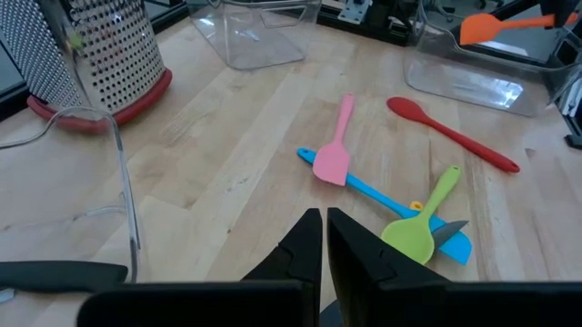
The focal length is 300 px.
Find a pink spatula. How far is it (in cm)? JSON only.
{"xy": [332, 158], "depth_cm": 33.4}
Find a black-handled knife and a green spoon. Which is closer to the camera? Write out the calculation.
Black-handled knife: at (29, 276), depth ≈ 21.3 cm
Green spoon: at (406, 235), depth ≈ 25.8 cm
Comparison: 21.3 < 25.8
Closer: black-handled knife
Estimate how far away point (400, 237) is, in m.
0.254
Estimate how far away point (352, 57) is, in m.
0.554
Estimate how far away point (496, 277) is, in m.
0.273
